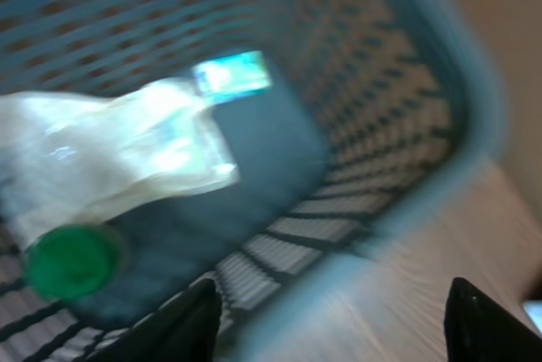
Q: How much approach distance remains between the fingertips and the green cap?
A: 16.0cm
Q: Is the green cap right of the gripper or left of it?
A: left
